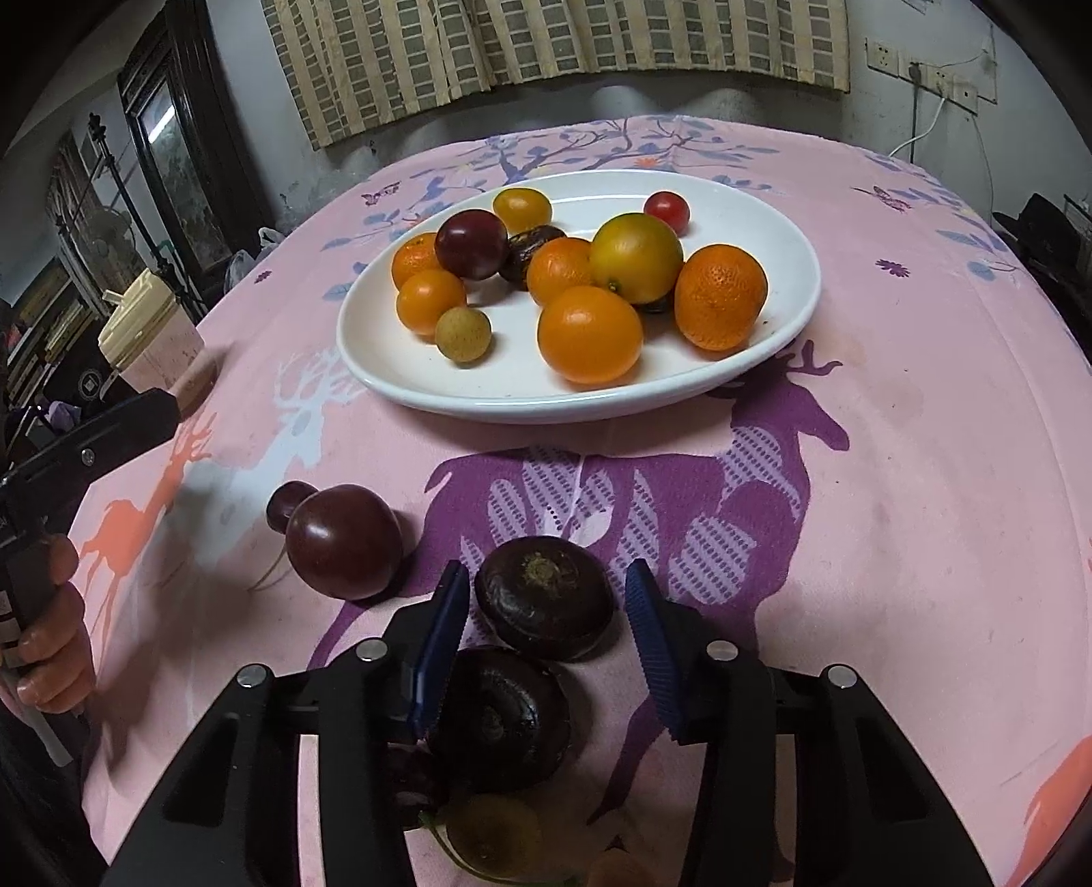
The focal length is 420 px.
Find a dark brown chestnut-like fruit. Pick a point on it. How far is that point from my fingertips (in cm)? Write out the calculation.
Where the fingertips would meet: at (552, 580), depth ≈ 12.9 cm
Dark brown chestnut-like fruit: at (544, 592), depth ≈ 10.7 cm
Forward = object depth - fingertip depth = 10.7 - 12.9 = -2.2 cm
Right of the fingertips ≈ -0.2 cm
Down from the fingertips ≈ -0.3 cm
Straight-line distance = sqrt(forward^2 + right^2 + down^2) = sqrt((-2.2)^2 + (-0.2)^2 + (-0.3)^2) = 2.2 cm
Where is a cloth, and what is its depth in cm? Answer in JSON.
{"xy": [881, 503], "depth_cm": 11.6}
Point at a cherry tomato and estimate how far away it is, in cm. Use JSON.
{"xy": [669, 207], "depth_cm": 21.7}
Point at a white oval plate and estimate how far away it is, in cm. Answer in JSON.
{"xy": [513, 386], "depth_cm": 17.5}
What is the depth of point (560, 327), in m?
0.144
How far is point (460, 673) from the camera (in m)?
0.100
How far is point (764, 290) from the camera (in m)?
0.133
